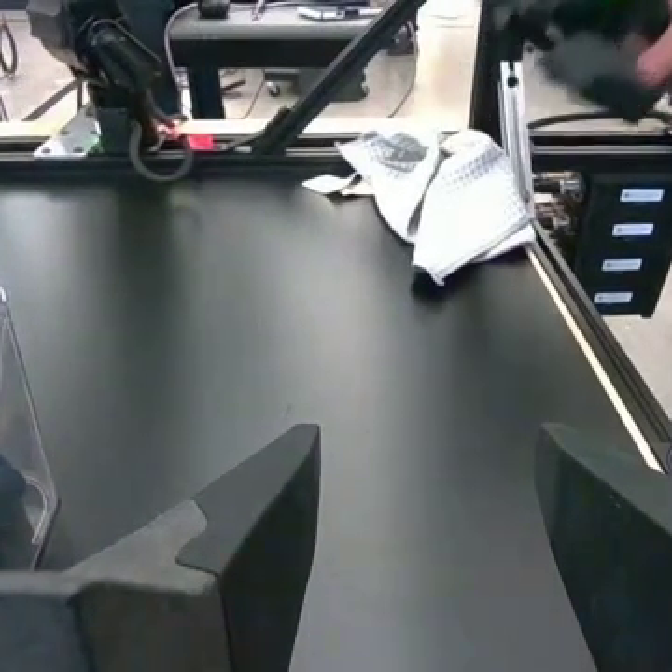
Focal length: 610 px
### Pushing the white tag seen at column 633, row 195 from its right side in the image, would it travel toward the middle or the edge of the photo?
A. the edge B. the middle
B

### Hit the white tag seen at column 633, row 195 sideways toward the farthest side edge of the frame. Which way is that, left or right?
A. right B. left
B

